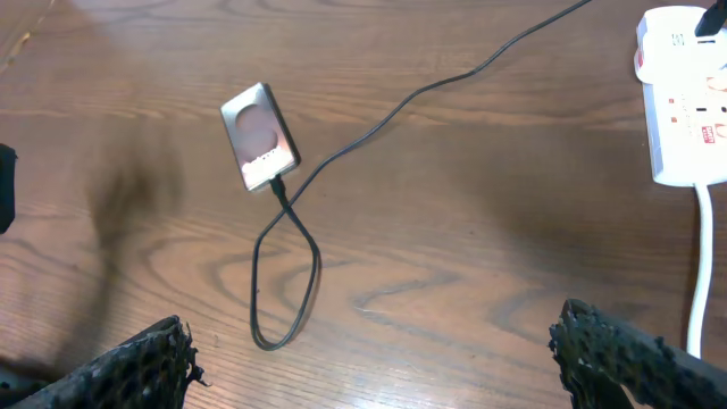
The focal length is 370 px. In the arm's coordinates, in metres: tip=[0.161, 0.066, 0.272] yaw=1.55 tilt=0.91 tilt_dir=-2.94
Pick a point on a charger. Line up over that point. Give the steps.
Charger: at (679, 58)
Going straight down, the gripper lands at: (441, 368)
Offset right in the picture: about 0.244 m
Offset up in the picture: about 0.261 m
Picture right, in the arm's axes = (cos(yaw), sin(yaw)) = (cos(1.55), sin(1.55)) = (0.021, 1.000)
Picture up, in the arm's axes = (-sin(yaw), cos(yaw)) = (-1.000, 0.021)
Move = offset right * picture right + offset up * picture up = 0.244 * (0.021, 1.000) + 0.261 * (-1.000, 0.021) = (-0.256, 0.249) m
Goal = tip + move = (0.161, 0.066) + (-0.256, 0.249) = (-0.095, 0.315) m
Length of the move = sqrt((-0.256)^2 + 0.249^2) = 0.357 m
Lined up already (within 0.02 m)? 0.357 >= 0.02, so no
